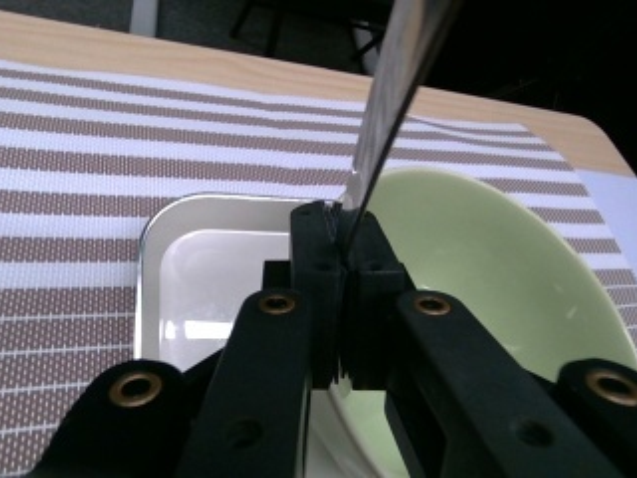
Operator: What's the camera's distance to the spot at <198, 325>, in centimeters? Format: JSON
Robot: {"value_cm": 16.8}
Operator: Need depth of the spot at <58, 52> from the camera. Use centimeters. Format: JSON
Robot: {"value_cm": 24.4}
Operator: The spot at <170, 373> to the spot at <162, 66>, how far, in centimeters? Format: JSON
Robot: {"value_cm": 25.5}
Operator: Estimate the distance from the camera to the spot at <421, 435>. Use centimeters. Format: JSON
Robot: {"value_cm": 7.0}
